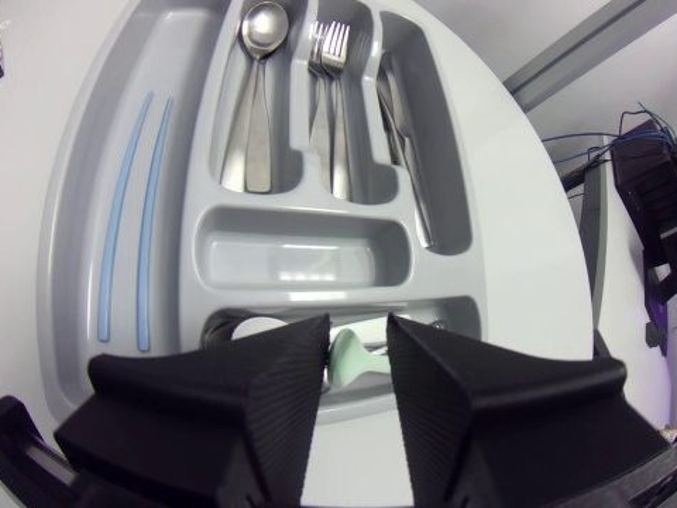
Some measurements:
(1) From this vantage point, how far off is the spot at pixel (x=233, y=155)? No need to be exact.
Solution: The distance between the lens and the spot at pixel (x=233, y=155) is 21 centimetres.
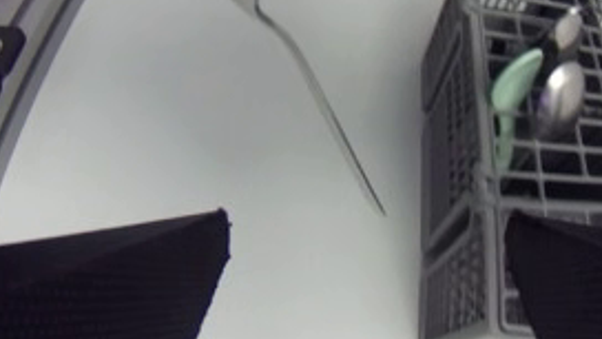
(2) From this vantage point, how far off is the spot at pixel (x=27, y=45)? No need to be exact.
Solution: The distance between the lens and the spot at pixel (x=27, y=45) is 30 centimetres.
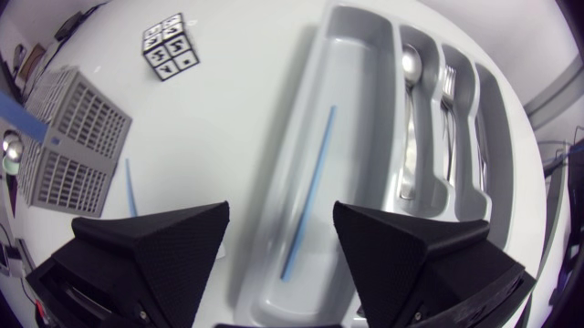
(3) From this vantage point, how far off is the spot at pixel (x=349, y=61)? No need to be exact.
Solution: The distance between the lens and the spot at pixel (x=349, y=61) is 23 centimetres.
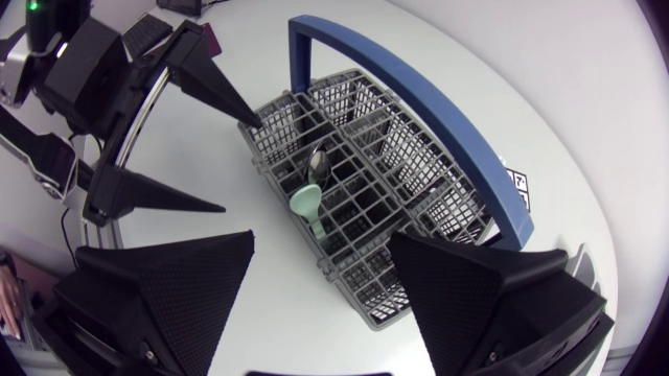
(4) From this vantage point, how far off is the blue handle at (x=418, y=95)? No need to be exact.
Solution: The distance between the lens and the blue handle at (x=418, y=95) is 10 centimetres.
